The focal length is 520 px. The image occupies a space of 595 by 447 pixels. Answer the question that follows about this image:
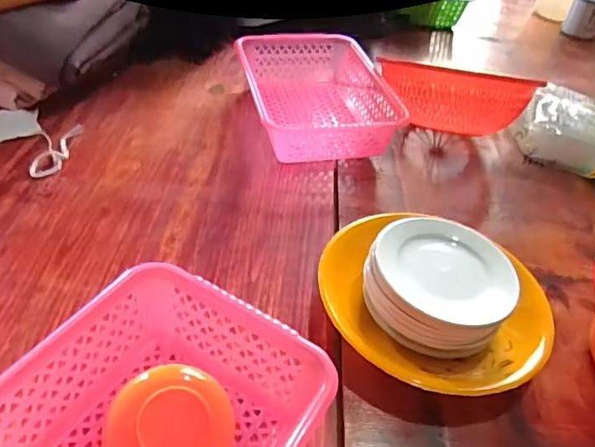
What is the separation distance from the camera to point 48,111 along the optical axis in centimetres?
78.4

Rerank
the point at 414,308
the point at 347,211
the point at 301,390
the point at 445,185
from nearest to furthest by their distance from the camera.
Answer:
the point at 301,390 → the point at 414,308 → the point at 347,211 → the point at 445,185

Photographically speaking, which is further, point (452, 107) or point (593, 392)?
point (452, 107)

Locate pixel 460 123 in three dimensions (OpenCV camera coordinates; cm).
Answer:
(24.1, -14.8, 76.6)

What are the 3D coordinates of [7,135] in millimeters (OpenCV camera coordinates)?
(-413, -125, 733)

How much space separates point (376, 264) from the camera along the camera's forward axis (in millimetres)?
525

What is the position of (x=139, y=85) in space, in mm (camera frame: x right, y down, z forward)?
(-272, -238, 890)

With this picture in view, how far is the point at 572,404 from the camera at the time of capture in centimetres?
51.1

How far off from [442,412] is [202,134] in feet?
1.70

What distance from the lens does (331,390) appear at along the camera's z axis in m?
0.41

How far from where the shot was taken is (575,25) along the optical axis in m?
1.29

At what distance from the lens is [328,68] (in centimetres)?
94.6

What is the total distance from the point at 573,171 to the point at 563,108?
10.7cm

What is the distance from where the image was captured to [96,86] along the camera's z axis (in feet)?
2.83

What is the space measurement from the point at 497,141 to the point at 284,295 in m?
0.51

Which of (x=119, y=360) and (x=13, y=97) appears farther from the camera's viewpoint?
(x=13, y=97)

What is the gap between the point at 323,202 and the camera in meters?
0.70

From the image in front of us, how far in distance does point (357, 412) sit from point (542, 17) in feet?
4.32

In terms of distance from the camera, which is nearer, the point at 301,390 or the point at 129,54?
the point at 301,390

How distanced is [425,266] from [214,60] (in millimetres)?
646

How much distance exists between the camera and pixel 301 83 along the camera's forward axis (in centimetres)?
93.7

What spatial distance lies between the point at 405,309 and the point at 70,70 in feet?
1.93

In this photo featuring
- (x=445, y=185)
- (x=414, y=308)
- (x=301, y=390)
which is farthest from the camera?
(x=445, y=185)
